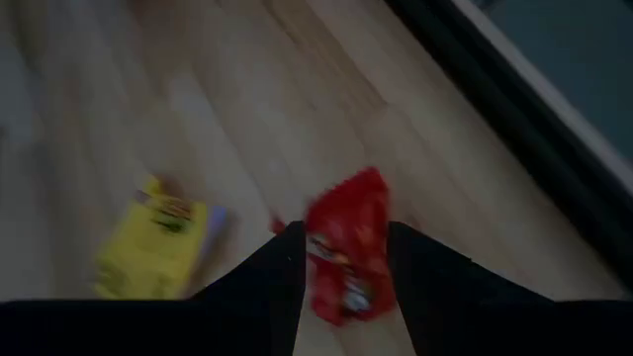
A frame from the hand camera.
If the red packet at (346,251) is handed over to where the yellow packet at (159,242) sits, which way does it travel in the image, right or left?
left

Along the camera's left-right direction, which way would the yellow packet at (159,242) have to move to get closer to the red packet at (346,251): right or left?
right

